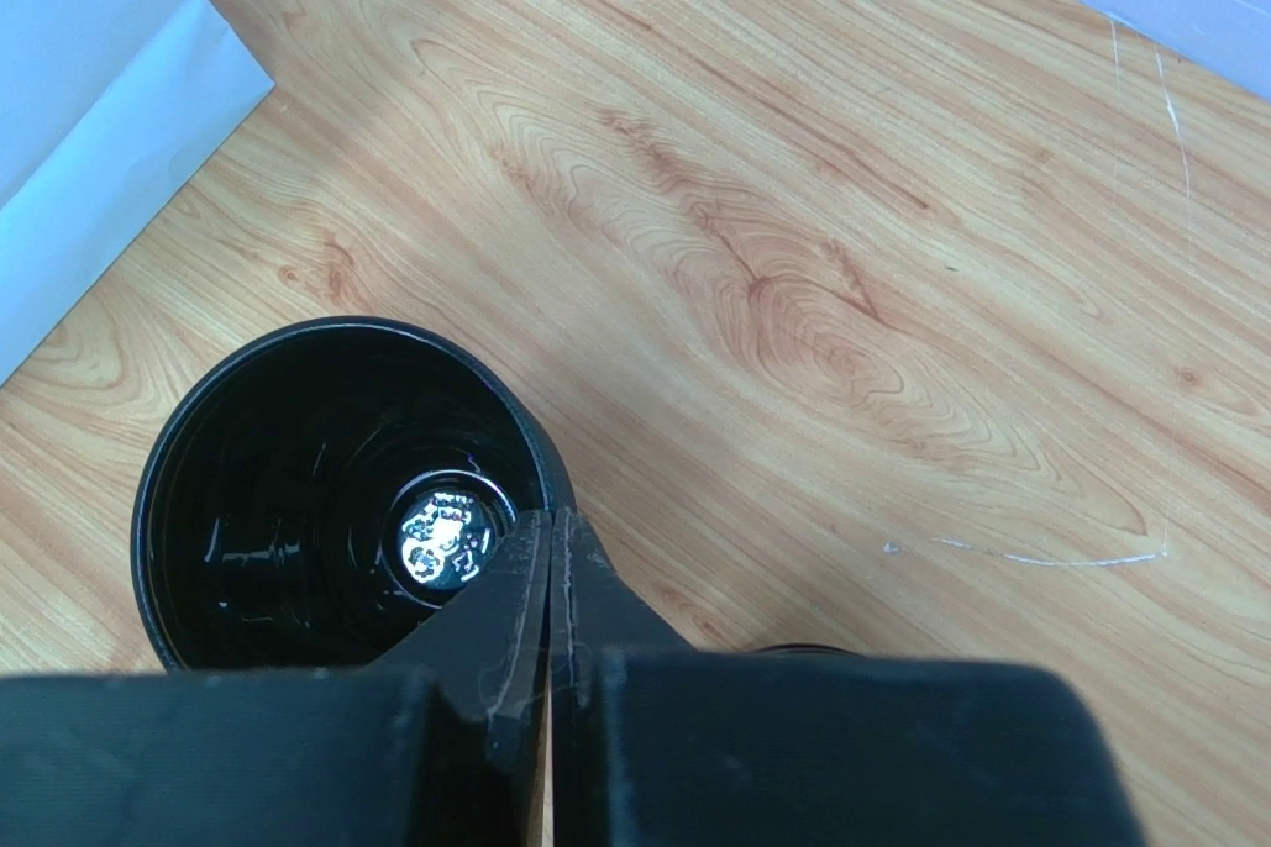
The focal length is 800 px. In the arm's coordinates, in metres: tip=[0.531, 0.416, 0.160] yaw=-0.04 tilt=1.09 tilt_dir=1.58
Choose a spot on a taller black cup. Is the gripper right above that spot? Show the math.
Taller black cup: at (353, 458)
Spot straight below the gripper: (587, 567)
Gap right in the picture ≈ -0.055 m
Gap up in the picture ≈ 0.024 m
Picture right, in the arm's axes = (cos(yaw), sin(yaw)) = (cos(-0.04), sin(-0.04)) = (0.999, -0.040)
Picture up, in the arm's axes = (-sin(yaw), cos(yaw)) = (0.040, 0.999)
Move = gap right × picture right + gap up × picture up = -0.055 × (0.999, -0.040) + 0.024 × (0.040, 0.999) = (-0.054, 0.026) m
New position = tip + move = (0.531, 0.416) + (-0.054, 0.026) = (0.477, 0.442) m
Length of the move = √((-0.054)² + 0.026²) = 0.060 m
Lined up (within 0.02 m)? 0.060 ≥ 0.02, so no
